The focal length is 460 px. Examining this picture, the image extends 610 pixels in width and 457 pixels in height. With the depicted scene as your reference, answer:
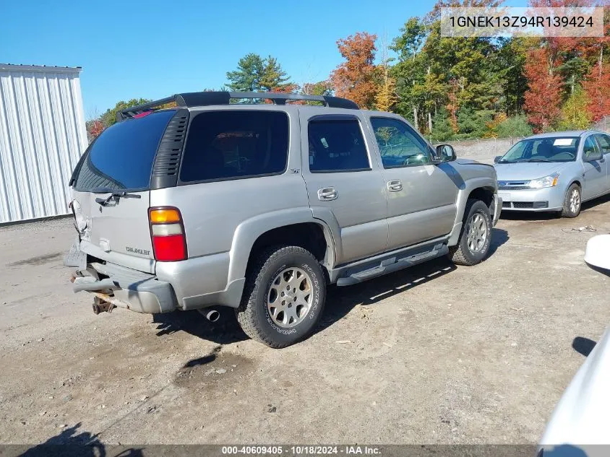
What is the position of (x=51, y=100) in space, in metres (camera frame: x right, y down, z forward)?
(-6.64, -3.35, 11.97)

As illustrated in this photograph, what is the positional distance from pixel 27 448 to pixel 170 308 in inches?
46.2

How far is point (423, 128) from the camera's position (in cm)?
4470

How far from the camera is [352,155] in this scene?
14.9 feet

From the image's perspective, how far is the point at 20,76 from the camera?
1132cm

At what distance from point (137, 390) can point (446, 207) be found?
3.78m

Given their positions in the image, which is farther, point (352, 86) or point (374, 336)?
point (352, 86)

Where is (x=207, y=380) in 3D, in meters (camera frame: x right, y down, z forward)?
(-0.74, 1.16, 3.50)

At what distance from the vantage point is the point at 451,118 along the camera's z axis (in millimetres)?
39103

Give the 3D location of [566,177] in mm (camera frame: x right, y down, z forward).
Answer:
(4921, -953, 8613)

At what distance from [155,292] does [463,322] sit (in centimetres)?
278

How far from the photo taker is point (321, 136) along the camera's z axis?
4.33 metres

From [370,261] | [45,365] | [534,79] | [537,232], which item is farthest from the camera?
[534,79]

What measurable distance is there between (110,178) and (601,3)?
39703 mm

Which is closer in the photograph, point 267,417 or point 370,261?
point 267,417

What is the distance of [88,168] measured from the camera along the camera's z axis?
4.15 meters

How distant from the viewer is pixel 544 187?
845cm

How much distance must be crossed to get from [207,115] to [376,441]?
258 centimetres

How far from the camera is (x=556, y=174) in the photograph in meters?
8.51

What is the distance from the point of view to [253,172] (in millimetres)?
3703

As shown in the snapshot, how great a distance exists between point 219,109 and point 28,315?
11.4 feet

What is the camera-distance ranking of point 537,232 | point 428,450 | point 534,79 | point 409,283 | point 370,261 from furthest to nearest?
point 534,79 → point 537,232 → point 409,283 → point 370,261 → point 428,450

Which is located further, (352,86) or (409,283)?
(352,86)
